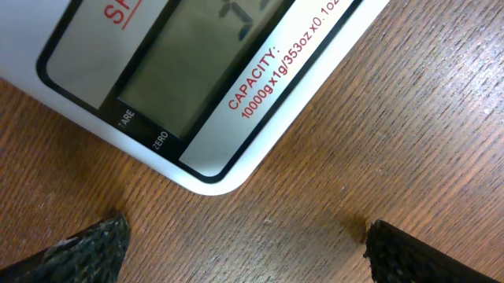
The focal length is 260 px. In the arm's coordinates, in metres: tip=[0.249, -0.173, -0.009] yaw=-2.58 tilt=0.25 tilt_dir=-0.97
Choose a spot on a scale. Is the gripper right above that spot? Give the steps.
Scale: at (187, 77)
Spot straight below the gripper: (250, 228)
Gap right in the image ≈ -0.016 m
Gap up in the image ≈ 0.055 m
Image right, in the arm's axes = (cos(yaw), sin(yaw)) = (cos(-2.58), sin(-2.58)) = (-0.846, -0.533)
Image up, in the arm's axes = (-sin(yaw), cos(yaw)) = (0.533, -0.846)
Move = gap right × image right + gap up × image up = -0.016 × (-0.846, -0.533) + 0.055 × (0.533, -0.846) = (0.043, -0.038) m
Goal = tip + move = (0.249, -0.173) + (0.043, -0.038) = (0.292, -0.211) m
Distance to move = √(0.043² + (-0.038)²) = 0.057 m
Lined up (within 0.02 m)? 0.057 ≥ 0.02, so no
